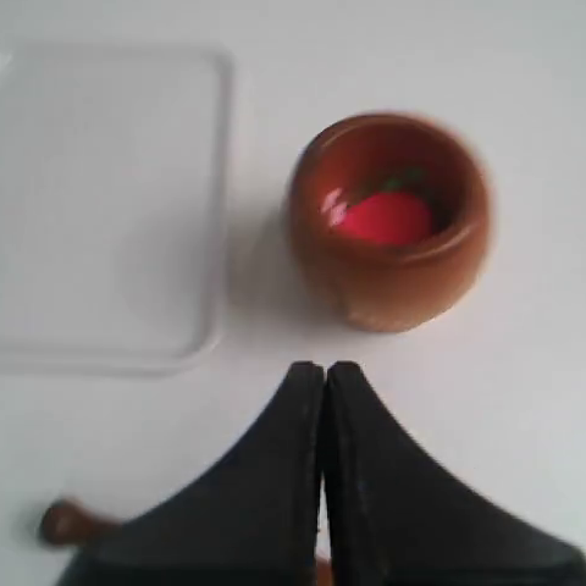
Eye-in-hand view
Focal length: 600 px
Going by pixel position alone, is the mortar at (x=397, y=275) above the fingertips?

yes

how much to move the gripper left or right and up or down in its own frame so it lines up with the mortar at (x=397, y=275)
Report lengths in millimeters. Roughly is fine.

right: 36 mm / down: 21 mm

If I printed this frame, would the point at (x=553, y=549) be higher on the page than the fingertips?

no

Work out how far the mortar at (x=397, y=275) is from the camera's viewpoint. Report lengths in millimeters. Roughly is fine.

approximately 263 mm

